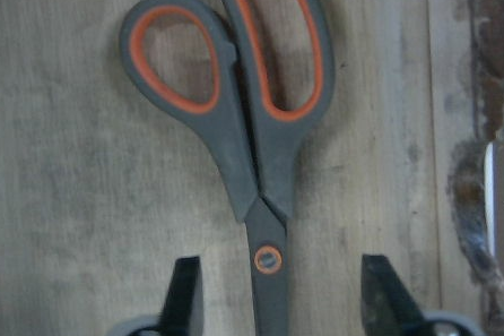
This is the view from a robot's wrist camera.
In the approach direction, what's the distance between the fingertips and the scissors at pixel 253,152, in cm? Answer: 5 centimeters along the approach axis.
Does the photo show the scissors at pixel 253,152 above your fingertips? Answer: Yes.
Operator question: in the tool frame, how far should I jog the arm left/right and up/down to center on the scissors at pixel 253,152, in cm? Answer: It's 1 centimeter to the left and 3 centimeters up in the gripper's frame.
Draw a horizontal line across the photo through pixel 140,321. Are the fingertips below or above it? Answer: The fingertips appear above pixel 140,321 in the photo.
